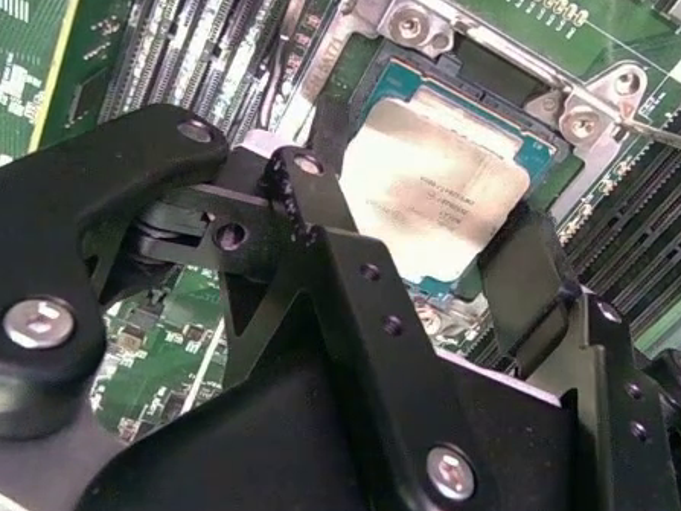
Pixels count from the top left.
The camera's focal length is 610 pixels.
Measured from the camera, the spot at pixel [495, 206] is 14.6 cm away.
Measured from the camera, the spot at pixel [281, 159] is 11.5 cm away.
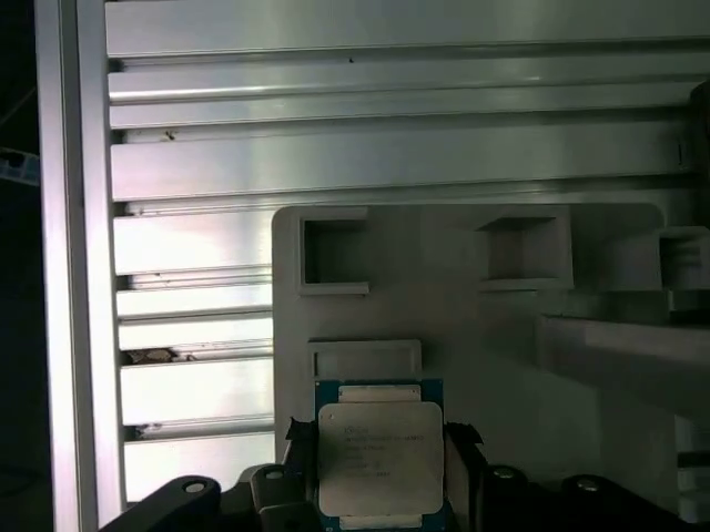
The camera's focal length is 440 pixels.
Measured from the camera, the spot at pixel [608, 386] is 18.1 cm away.
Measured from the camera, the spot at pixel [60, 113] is 23.4 cm away.
